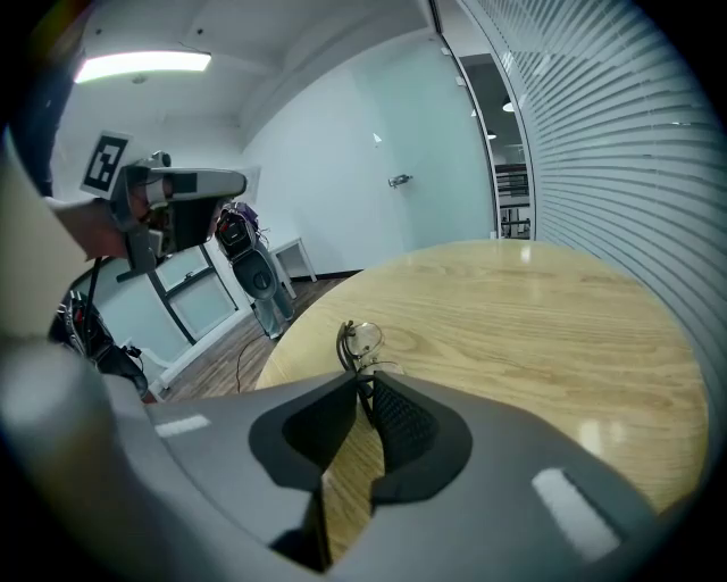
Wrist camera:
lens-to-tabletop at column 523, row 319 distance (cm): 14
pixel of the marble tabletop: No marble tabletop in this image.
